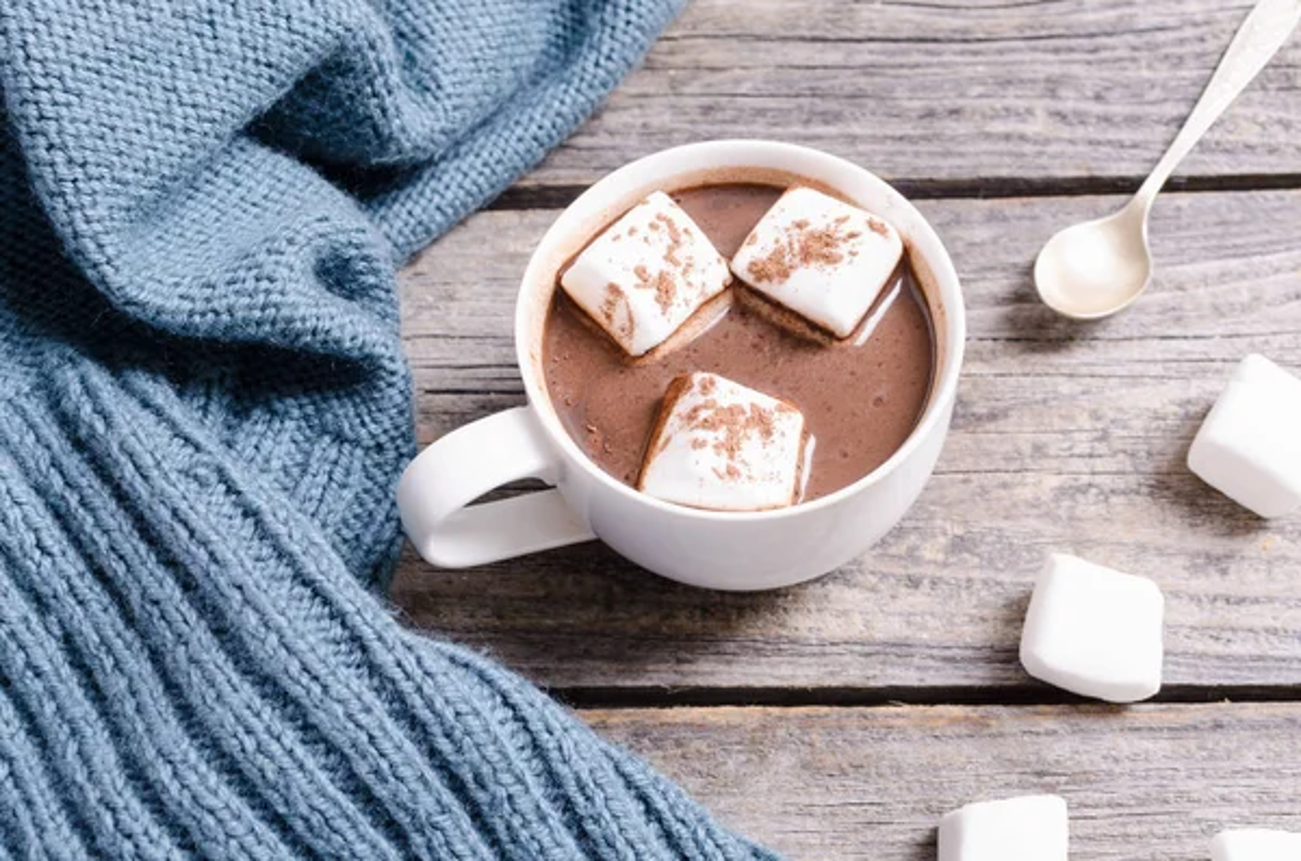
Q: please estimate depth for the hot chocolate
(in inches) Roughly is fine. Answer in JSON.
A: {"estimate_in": 21}
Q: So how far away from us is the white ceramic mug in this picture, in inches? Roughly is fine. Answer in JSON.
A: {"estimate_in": 20}
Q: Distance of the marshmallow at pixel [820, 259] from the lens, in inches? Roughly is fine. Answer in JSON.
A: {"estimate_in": 21}
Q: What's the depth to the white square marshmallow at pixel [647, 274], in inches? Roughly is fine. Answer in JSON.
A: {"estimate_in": 21}
